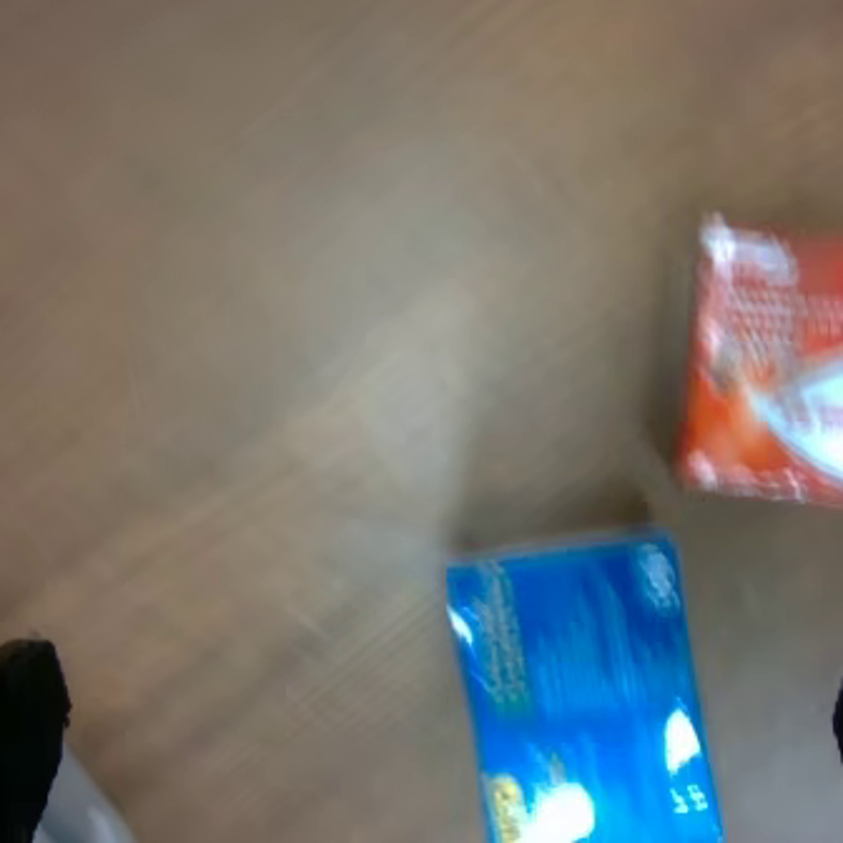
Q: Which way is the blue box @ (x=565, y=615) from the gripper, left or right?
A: Right
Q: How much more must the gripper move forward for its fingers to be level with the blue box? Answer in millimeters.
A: ~151 mm
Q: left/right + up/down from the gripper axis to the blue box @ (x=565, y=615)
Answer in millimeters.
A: Right 43 mm, down 117 mm
